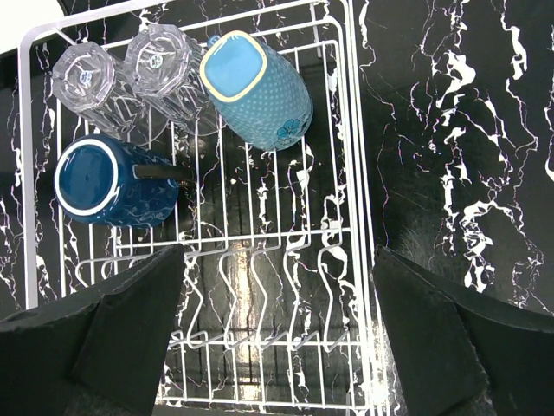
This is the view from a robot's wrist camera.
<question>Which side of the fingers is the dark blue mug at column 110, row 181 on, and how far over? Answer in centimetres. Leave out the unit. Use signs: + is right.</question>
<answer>-14.8</answer>
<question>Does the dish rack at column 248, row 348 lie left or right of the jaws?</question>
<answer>left</answer>
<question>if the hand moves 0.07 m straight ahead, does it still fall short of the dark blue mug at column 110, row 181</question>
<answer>yes</answer>
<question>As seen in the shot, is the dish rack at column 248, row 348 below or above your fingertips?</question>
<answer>below</answer>
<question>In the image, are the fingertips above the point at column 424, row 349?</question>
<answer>yes</answer>
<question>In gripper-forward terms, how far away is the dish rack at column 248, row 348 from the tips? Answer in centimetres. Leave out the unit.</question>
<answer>4.4</answer>
